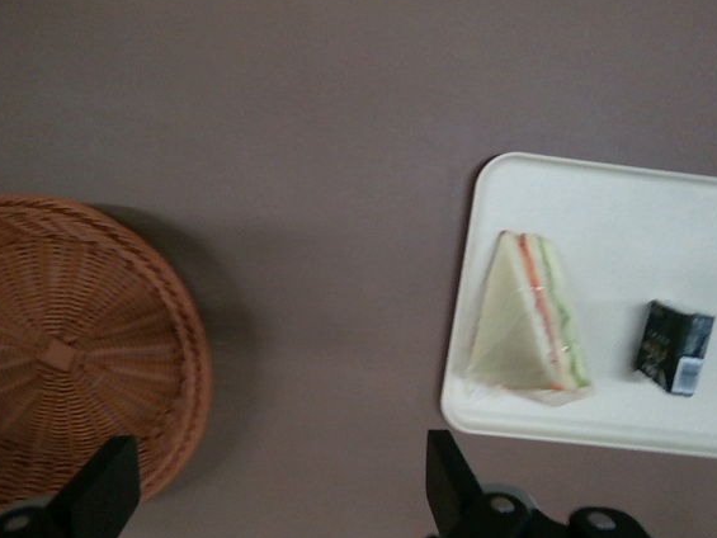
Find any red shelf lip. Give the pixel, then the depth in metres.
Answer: I don't see the red shelf lip anywhere in the frame.
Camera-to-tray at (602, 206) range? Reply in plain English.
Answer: 0.447 metres.
